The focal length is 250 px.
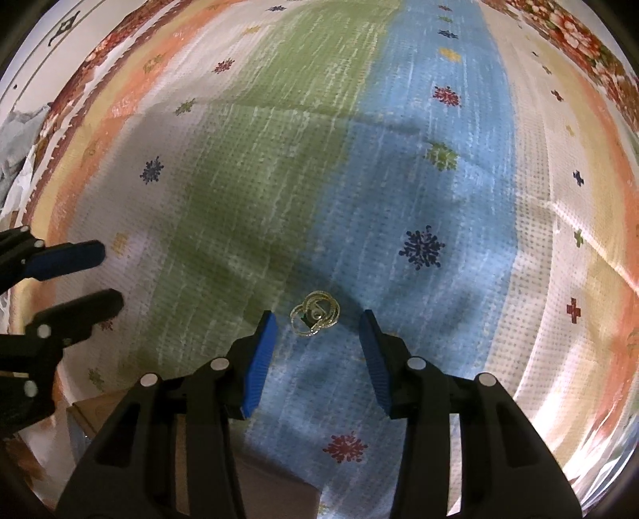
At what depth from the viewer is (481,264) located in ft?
0.370

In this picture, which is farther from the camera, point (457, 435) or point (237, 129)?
point (237, 129)

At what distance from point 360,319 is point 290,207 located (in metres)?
0.069

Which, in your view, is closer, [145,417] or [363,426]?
[145,417]

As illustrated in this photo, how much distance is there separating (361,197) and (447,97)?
0.107 m

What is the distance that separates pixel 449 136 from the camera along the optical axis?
0.125 metres

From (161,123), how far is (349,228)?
17.8 cm

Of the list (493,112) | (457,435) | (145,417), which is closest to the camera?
(145,417)

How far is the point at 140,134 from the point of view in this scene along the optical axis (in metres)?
0.152

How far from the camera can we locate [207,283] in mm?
129

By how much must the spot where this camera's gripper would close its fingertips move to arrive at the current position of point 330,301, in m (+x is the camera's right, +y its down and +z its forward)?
(0.005, -0.015, -0.009)

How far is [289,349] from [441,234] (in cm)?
9.9

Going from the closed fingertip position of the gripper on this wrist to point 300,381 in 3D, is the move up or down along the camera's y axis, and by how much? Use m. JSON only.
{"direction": "down", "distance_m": 0.027}

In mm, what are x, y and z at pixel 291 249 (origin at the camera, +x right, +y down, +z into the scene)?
(-14, -5, 126)

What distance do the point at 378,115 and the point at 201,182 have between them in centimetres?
11.9

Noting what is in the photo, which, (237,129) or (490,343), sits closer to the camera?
(490,343)

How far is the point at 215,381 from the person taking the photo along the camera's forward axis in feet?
0.223

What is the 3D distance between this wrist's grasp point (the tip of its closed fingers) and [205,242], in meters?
0.082

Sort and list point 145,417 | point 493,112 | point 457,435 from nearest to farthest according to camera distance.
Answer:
point 145,417 → point 457,435 → point 493,112

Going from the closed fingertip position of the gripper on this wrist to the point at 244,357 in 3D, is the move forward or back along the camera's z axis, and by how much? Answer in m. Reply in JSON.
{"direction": "back", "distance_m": 0.047}

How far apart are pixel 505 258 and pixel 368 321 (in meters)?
0.089

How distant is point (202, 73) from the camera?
15.6 centimetres

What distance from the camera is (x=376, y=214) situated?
0.405 feet

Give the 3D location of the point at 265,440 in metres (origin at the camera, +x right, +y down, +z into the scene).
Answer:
(-0.031, 0.106, 0.111)

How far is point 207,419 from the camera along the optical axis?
0.169ft

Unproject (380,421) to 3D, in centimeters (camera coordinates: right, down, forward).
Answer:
(3.2, 8.6, 10.6)

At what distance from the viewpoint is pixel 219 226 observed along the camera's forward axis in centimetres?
13.3
